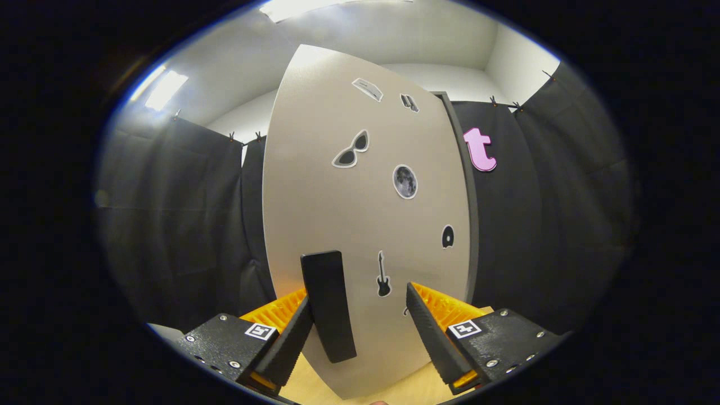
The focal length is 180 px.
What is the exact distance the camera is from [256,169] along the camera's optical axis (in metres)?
1.066

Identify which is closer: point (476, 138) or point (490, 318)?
point (490, 318)

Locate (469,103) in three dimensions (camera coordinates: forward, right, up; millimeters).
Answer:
(776, 612, 718)

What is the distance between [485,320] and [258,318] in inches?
5.21

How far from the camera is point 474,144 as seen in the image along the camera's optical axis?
77.8 centimetres

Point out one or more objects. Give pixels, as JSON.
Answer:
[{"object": "shoe cabinet door", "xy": [360, 225]}, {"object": "black bar handle", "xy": [328, 306]}]

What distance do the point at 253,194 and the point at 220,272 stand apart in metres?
0.629

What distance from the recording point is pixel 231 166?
1.002 meters

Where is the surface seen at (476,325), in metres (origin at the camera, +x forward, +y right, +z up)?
(0.063, 0.057, -0.068)

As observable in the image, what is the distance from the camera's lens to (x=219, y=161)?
0.900 meters

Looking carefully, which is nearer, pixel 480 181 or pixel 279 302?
pixel 279 302

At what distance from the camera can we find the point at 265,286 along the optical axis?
0.970 m

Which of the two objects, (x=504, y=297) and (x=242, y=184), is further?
(x=242, y=184)

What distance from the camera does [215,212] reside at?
0.876 meters

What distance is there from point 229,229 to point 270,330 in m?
1.211

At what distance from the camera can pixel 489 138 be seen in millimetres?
751

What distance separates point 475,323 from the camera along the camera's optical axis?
6.5 cm

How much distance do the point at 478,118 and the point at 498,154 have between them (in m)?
0.262
